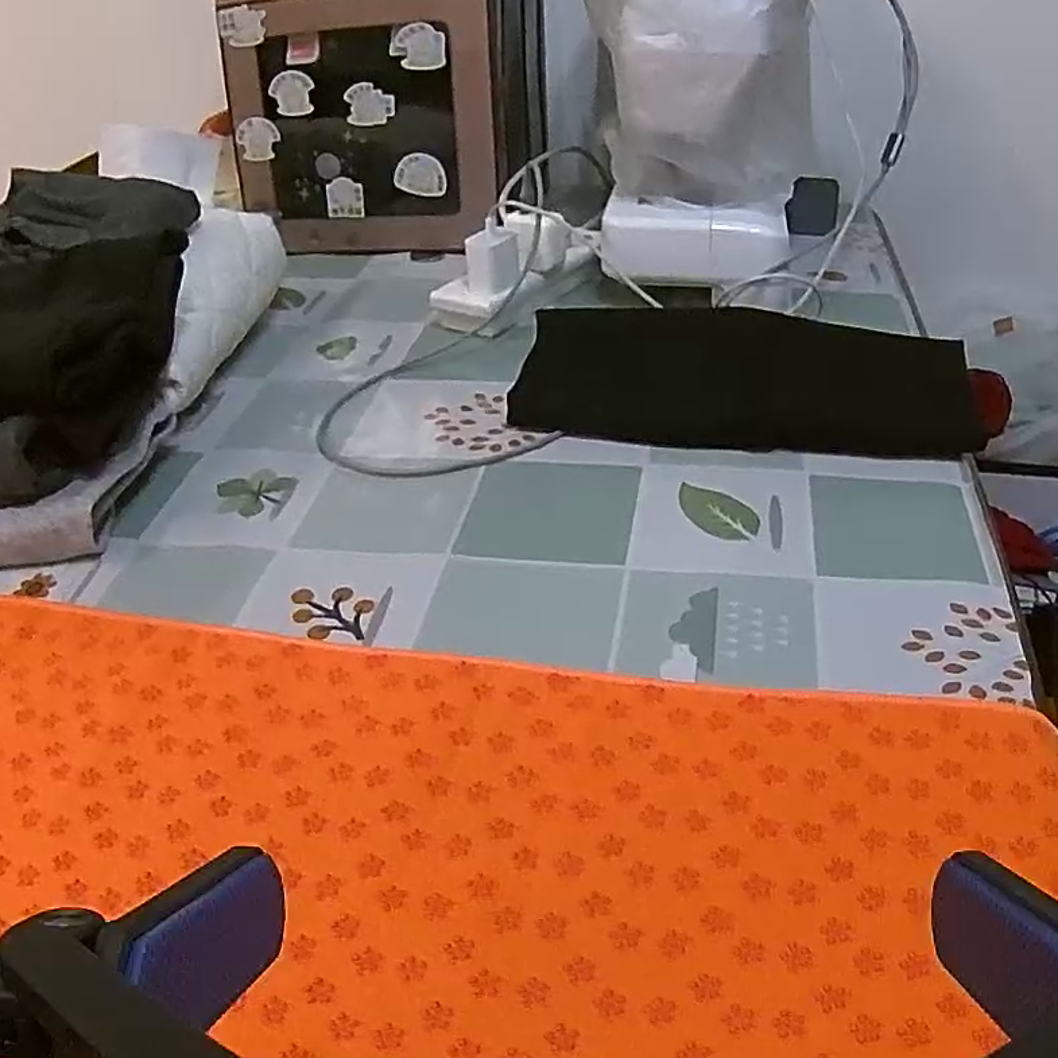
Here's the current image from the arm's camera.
### Can u tell how long the black garment at (683,379) is
Measure in centimeters.
around 30.4 centimeters

### What's the z-distance of the orange cloth from the camera? Measure in centimeters.
around 37.1 centimeters

### Depth to the black garment at (683,379), please. Measure in centimeters.
around 64.7 centimeters

